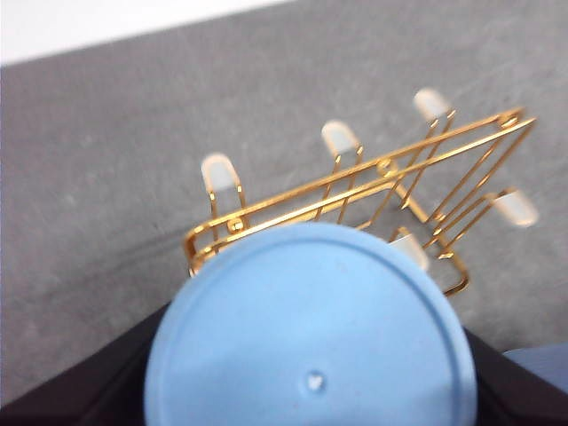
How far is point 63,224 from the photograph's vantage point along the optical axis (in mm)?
381

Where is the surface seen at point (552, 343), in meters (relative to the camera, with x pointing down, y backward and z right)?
(0.116, -0.358, 0.227)

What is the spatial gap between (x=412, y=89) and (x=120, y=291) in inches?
16.07

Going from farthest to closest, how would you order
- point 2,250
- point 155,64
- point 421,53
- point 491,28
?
point 491,28
point 421,53
point 155,64
point 2,250

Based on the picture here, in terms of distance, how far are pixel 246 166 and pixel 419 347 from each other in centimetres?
36.9

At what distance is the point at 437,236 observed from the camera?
39.9 centimetres

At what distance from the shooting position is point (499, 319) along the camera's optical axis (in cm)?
36.6

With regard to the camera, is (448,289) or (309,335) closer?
(309,335)

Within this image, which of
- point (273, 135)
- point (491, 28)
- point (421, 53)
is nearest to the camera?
point (273, 135)

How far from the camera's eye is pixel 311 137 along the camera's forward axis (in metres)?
0.458

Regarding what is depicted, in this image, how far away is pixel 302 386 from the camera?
74 mm

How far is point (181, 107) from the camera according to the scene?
1.530 ft

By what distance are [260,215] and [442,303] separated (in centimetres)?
32.9

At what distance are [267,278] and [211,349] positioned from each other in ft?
0.054

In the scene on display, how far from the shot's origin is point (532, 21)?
0.611 m

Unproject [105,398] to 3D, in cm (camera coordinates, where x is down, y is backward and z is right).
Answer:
(3.3, -7.1, -3.3)

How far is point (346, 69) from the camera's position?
52.2cm

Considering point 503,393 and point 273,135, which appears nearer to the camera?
point 503,393

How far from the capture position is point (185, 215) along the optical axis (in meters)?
0.396

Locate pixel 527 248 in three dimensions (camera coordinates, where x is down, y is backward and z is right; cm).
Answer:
(3.7, -40.7, 23.3)

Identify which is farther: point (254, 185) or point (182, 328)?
point (254, 185)

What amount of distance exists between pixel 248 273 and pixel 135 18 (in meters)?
0.532

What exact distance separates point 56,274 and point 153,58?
0.953 feet
